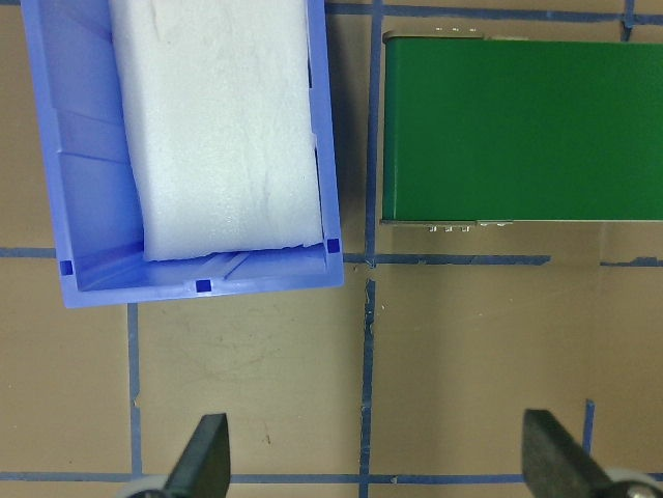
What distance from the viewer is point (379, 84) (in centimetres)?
46.7

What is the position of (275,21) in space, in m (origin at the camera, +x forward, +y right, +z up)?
(0.416, -0.056, 0.197)

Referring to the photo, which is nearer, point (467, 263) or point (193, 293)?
point (193, 293)

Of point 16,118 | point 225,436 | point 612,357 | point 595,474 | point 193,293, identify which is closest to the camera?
point 595,474

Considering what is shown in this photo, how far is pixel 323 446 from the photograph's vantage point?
20.34 inches

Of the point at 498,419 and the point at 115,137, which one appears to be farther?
the point at 498,419

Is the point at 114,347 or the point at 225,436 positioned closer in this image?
the point at 225,436

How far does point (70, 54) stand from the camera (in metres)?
0.362

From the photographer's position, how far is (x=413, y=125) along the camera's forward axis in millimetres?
402

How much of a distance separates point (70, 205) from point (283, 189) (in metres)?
0.168

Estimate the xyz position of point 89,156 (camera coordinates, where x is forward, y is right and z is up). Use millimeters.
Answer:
(379, -197, 73)

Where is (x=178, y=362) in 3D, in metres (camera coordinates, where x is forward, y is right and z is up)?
(0.500, -0.167, -0.117)

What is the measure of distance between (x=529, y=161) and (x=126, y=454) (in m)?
0.496

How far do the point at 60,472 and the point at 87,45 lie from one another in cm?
43.1

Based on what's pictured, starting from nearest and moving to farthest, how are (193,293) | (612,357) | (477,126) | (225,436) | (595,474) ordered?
1. (595,474)
2. (225,436)
3. (193,293)
4. (477,126)
5. (612,357)

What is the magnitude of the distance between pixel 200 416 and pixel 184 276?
0.212 m

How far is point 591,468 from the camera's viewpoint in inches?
4.52

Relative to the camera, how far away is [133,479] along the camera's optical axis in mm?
515

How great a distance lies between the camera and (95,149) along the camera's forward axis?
389 millimetres

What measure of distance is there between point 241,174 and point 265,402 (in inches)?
9.43

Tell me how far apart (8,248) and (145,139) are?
0.192 meters

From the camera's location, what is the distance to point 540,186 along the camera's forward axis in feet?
1.354

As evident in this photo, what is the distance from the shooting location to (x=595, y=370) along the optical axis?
0.517m
